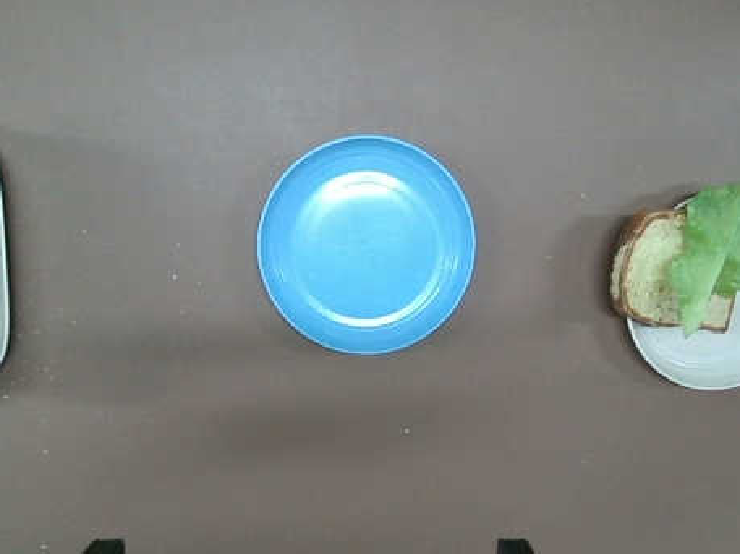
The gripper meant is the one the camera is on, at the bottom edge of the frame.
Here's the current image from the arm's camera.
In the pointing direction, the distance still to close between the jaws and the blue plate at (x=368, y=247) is 43 cm.
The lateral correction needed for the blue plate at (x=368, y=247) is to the right.
